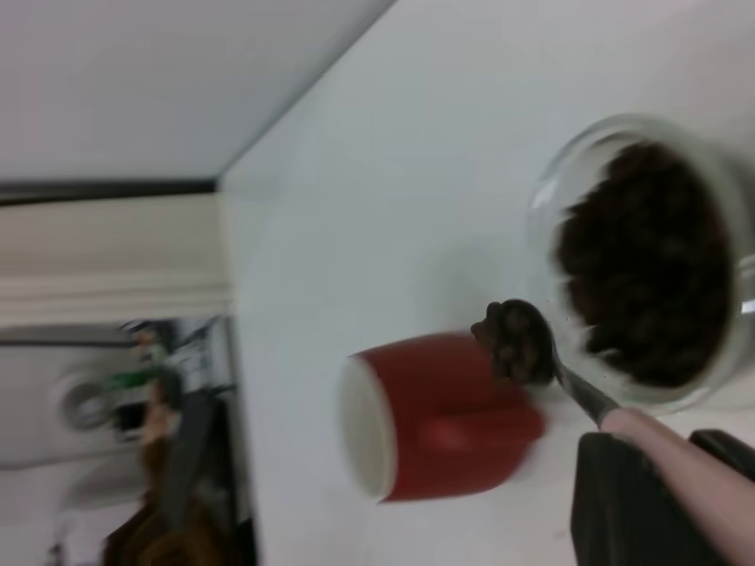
In reality, the mug is ten centimetres wide.
Looking through the camera, the mug is about thirty-four centimetres away.
